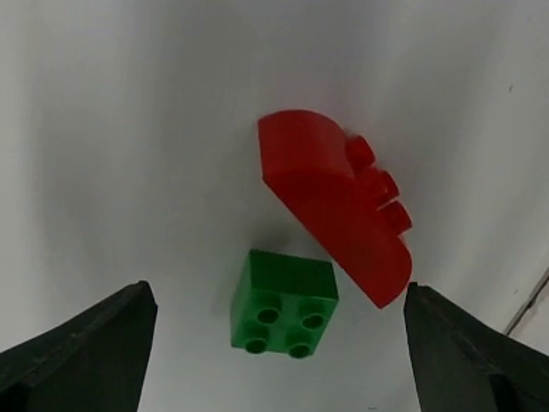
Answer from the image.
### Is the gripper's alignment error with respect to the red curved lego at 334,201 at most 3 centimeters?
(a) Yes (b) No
a

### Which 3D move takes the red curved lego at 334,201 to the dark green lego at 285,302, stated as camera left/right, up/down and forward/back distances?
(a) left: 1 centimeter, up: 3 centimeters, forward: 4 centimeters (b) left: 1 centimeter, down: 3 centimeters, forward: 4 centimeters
b

